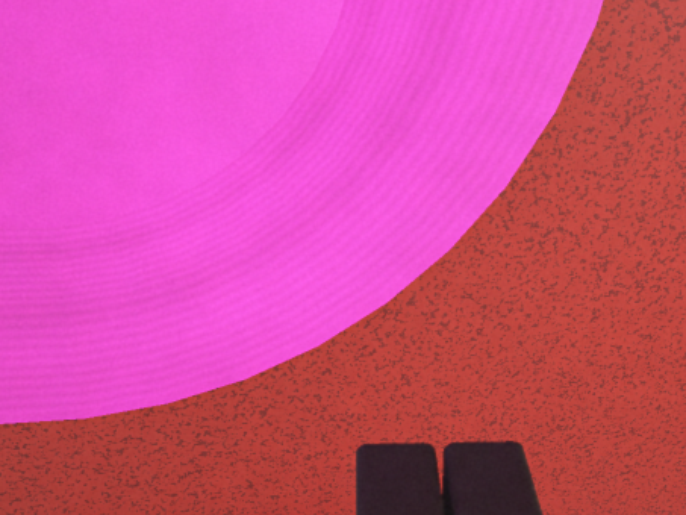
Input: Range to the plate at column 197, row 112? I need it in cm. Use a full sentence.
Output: The range from the camera to the plate at column 197, row 112 is 18.6 cm.
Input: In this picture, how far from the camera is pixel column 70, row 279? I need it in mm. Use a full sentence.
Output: The distance from the camera to pixel column 70, row 279 is 202 mm.
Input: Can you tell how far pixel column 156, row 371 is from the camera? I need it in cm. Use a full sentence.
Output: Pixel column 156, row 371 lies at roughly 21.6 cm from the camera.
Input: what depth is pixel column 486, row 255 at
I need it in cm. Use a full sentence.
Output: The depth of pixel column 486, row 255 is 23.4 cm.
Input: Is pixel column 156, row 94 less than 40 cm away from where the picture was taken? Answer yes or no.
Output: Yes
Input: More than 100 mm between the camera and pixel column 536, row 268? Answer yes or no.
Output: Yes
